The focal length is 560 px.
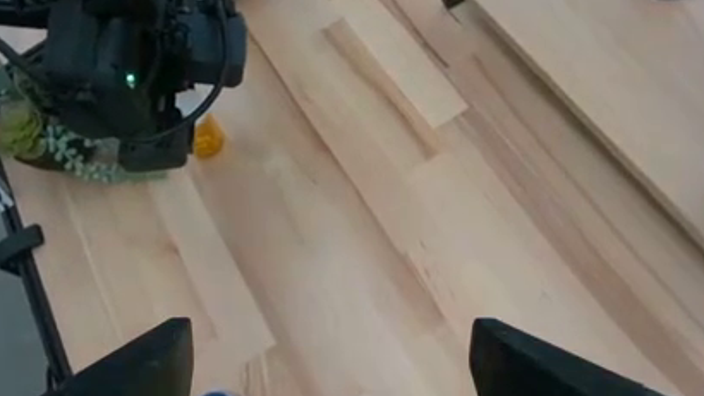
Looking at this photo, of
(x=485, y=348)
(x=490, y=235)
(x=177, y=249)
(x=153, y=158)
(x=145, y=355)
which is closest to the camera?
(x=145, y=355)

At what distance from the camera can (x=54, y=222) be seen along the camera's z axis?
0.591m

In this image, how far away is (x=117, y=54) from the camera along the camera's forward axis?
0.339 metres

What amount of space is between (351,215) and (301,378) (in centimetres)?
16.0

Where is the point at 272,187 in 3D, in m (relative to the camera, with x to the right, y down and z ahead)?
(-0.082, -0.010, 0.567)

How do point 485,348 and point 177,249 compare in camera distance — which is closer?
point 485,348

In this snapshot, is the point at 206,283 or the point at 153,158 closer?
the point at 153,158

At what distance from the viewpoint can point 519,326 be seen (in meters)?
0.478

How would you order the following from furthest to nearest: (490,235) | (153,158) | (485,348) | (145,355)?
(490,235), (153,158), (485,348), (145,355)

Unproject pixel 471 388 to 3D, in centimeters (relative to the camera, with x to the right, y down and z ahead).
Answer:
(9.7, 15.7, 46.2)

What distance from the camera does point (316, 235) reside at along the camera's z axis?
0.538m

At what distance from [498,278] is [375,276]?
106 mm

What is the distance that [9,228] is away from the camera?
59.5 cm

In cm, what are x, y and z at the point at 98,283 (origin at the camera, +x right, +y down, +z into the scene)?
(-26.3, 8.9, 55.1)

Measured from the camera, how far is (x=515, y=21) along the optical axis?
0.549m

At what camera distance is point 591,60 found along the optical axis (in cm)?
52.1

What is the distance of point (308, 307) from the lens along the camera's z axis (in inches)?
20.05

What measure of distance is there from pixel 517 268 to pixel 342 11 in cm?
34.3

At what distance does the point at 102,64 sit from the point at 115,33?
27mm

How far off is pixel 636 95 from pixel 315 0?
1.142 feet

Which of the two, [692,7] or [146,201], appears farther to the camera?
[146,201]

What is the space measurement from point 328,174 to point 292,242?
3.10 inches

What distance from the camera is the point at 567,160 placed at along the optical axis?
1.747ft
